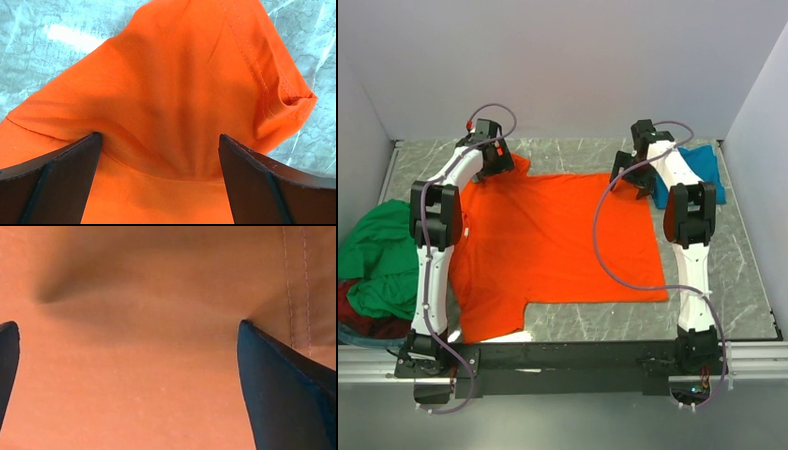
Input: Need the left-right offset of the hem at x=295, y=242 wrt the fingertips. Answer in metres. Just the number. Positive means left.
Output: -0.053
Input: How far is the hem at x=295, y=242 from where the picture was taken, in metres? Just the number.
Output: 0.123
